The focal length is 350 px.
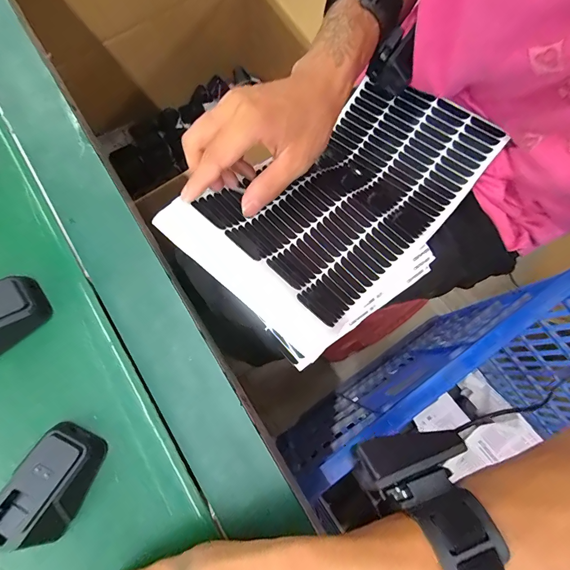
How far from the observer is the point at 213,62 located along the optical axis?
89.5cm

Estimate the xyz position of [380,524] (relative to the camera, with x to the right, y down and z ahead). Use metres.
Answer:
(0.055, 0.138, 0.199)

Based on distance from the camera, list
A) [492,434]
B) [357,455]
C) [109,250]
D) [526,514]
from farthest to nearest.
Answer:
[492,434] > [109,250] > [357,455] > [526,514]

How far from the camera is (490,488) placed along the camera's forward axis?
197mm

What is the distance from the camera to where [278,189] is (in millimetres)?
282

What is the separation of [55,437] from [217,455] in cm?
10.7

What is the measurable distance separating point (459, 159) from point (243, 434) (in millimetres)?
332

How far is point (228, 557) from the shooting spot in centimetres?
19.0

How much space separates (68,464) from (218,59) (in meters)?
0.97

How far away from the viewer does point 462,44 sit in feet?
0.91

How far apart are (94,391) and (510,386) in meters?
0.52

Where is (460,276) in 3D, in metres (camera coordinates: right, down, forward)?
(0.192, -0.010, 0.379)

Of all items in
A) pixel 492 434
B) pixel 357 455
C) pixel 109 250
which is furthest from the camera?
pixel 492 434

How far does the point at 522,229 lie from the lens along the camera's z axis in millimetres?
378

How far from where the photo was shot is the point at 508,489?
193 millimetres

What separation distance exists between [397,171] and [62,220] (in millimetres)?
323

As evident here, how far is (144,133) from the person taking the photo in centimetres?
90.9

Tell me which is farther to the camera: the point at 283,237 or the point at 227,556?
the point at 283,237

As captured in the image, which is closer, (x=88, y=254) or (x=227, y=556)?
(x=227, y=556)

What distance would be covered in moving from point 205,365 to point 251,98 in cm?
19.7

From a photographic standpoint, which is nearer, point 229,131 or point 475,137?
point 229,131

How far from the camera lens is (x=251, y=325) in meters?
0.37

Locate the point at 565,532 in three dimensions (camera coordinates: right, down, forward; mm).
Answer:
(138, 122, 170)
